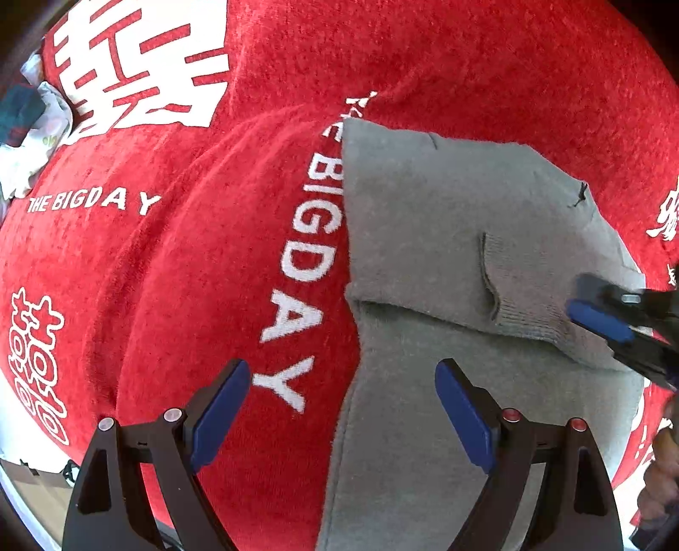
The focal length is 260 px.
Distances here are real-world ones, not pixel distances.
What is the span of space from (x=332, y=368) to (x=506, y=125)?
0.282 m

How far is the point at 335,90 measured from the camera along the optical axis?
0.211 meters

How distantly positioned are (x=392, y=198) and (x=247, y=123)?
185mm

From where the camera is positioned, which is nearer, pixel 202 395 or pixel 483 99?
pixel 202 395

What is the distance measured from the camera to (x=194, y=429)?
0.061 metres

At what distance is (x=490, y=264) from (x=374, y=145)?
12.0cm

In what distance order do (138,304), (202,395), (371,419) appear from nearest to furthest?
1. (202,395)
2. (371,419)
3. (138,304)

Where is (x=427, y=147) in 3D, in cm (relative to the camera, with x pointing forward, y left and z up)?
(18.7, -7.1, 11.8)

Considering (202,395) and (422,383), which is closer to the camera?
(202,395)

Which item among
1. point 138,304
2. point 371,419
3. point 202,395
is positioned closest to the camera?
point 202,395

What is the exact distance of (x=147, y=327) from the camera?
0.158 m

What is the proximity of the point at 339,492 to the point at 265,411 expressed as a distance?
0.220 ft

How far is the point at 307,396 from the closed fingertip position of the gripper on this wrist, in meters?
0.036

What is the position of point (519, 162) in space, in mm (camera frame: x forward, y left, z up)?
(199, -181, 129)

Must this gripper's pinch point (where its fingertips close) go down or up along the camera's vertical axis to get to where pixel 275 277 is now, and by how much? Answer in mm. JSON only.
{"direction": "up", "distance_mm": 42}

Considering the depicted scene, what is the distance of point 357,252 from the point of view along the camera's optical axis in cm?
14.5

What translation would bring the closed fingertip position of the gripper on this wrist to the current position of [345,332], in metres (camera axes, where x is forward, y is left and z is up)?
(0.023, -0.003, 0.009)

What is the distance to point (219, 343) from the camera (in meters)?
0.150

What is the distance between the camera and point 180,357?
14.8 cm

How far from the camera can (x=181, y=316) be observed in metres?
0.157

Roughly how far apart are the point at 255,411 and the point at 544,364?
0.202 meters

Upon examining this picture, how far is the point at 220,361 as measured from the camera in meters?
0.146

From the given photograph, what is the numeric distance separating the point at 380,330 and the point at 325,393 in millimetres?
49

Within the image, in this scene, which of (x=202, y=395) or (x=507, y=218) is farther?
(x=507, y=218)

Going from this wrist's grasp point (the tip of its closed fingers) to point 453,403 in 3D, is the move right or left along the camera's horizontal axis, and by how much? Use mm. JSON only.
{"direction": "right", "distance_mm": 43}

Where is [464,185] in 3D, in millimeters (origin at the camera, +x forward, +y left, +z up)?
(177, -96, 81)

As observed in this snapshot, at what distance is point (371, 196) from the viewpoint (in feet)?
0.527
